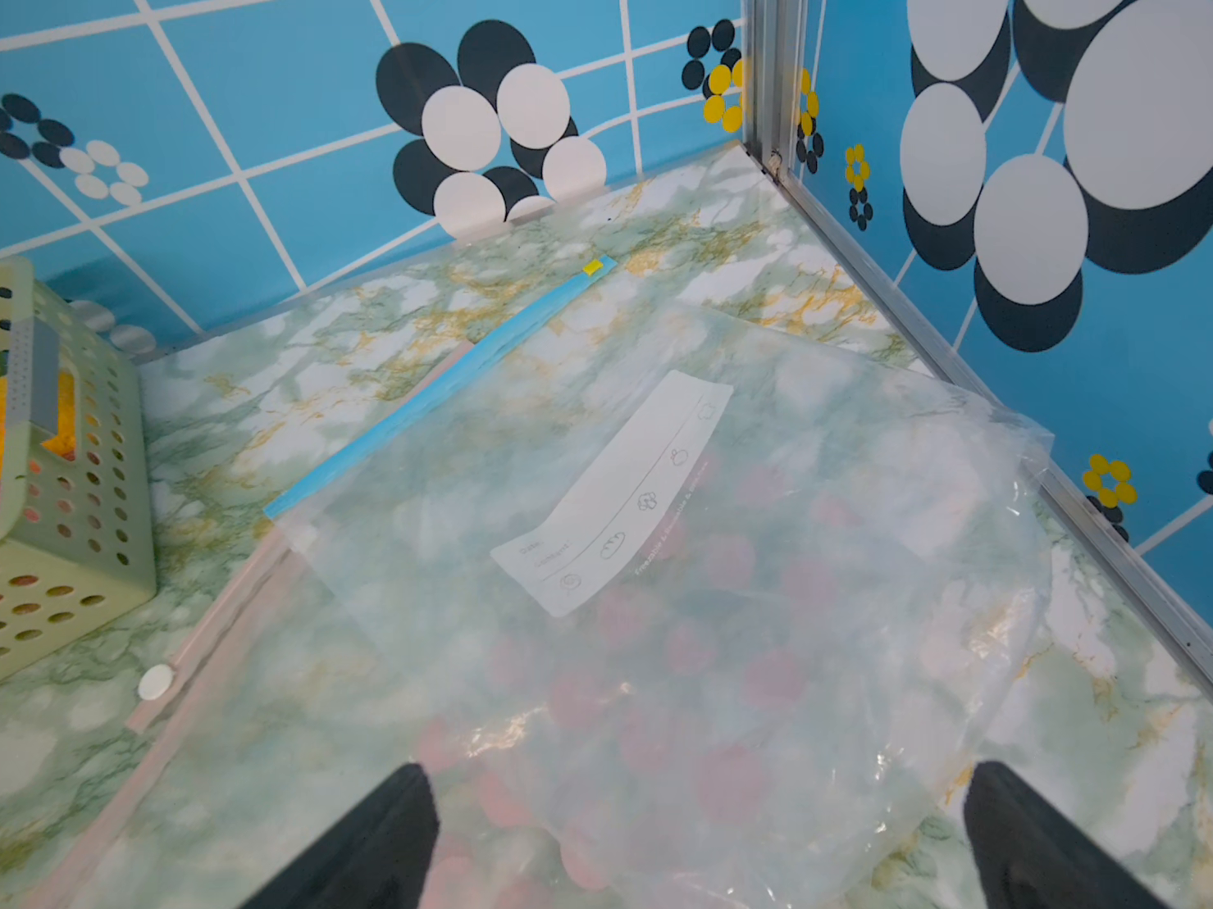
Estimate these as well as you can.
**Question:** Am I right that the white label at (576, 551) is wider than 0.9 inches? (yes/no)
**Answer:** yes

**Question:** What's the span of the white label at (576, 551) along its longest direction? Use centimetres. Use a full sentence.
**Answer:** The estimate for the length of the white label at (576, 551) is 16.9 centimetres.

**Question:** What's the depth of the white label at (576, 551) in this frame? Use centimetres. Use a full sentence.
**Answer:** Measured from the camera, the white label at (576, 551) is 30.3 centimetres away.

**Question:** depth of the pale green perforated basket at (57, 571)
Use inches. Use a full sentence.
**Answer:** The estimated depth of the pale green perforated basket at (57, 571) from the camera is 10.3 inches.

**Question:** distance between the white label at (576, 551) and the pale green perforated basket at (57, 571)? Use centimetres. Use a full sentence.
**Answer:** Measured point to point, the white label at (576, 551) and the pale green perforated basket at (57, 571) are 24.4 centimetres apart.

